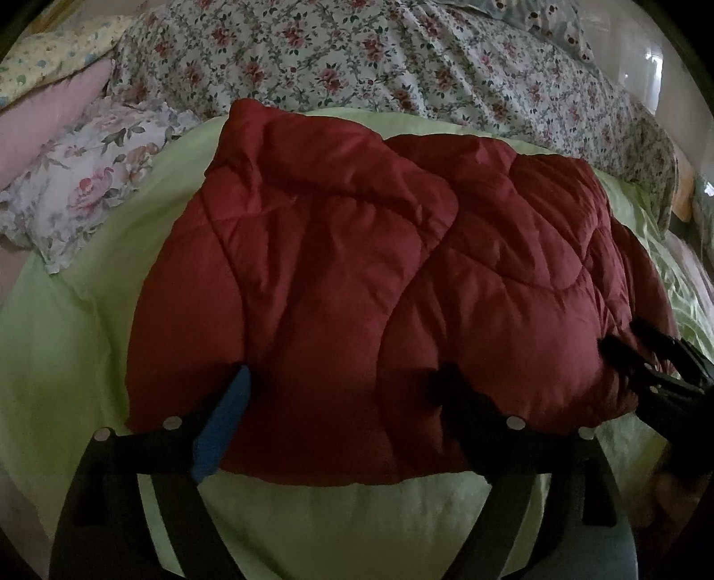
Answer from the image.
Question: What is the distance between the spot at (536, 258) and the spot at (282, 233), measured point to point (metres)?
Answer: 0.15 m.

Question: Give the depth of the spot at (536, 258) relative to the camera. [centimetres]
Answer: 14 cm.

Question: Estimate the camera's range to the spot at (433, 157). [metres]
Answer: 0.21 m.

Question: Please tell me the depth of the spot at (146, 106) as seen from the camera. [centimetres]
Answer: 38 cm.

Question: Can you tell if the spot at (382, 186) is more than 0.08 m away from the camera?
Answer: Yes.

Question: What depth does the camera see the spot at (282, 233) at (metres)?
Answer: 0.15 m.

